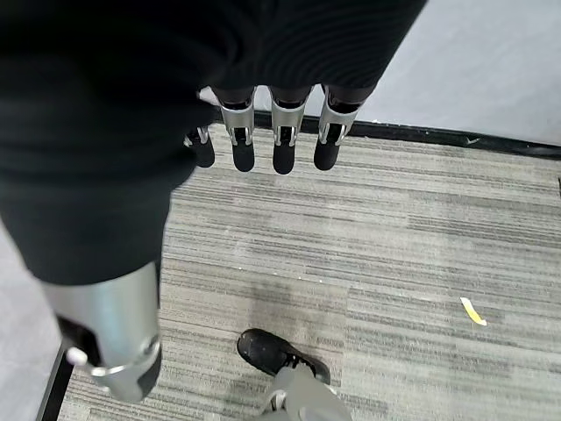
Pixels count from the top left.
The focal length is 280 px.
What is the distance between point 423,212 and point 335,95, measured point to point?
A. 1.193 metres B. 0.615 metres
B. 0.615 metres
Guess how far point 361,323 is from the lens.
A. 0.128 metres B. 0.267 metres C. 1.171 metres D. 0.560 metres
D. 0.560 metres
Ranking point 465,249 and point 251,150 by distance from the camera, which comes out farther?
A. point 465,249 B. point 251,150
A. point 465,249
quick check: point 423,212 or point 335,95 closer to cam?
A. point 423,212 B. point 335,95
B. point 335,95
Which of point 464,213 and point 460,342 is at the greater distance from the camera?
A. point 464,213 B. point 460,342
A. point 464,213
